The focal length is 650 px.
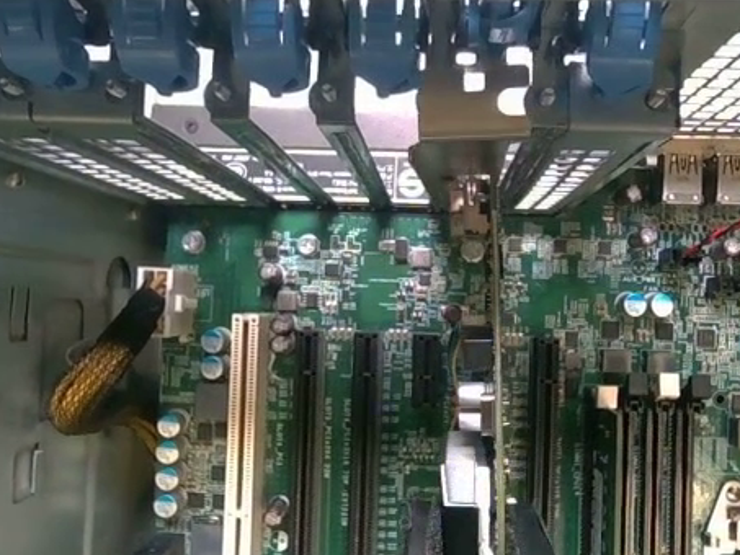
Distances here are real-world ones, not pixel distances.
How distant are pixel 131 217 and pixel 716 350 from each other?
0.683 feet

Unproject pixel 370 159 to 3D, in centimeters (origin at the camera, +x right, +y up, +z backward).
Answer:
(0.0, 2.9, -15.8)

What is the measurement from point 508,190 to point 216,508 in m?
0.150

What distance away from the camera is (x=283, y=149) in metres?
0.152

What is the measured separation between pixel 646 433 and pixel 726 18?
0.147 metres

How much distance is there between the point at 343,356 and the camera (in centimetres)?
22.9

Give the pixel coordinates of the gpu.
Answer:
[466,492]

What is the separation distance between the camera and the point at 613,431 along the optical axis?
0.683ft

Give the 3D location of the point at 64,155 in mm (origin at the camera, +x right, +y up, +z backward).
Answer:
(-71, 28, -155)

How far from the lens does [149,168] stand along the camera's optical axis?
0.565ft

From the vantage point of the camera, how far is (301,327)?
9.09 inches

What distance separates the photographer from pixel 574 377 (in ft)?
0.724

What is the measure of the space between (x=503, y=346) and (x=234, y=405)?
0.094 meters

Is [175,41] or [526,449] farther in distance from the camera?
[526,449]

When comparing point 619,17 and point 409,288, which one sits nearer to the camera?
point 619,17

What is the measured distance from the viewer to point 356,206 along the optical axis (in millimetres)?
225

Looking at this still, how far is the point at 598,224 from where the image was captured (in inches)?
8.75

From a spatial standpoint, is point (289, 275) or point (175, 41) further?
point (289, 275)
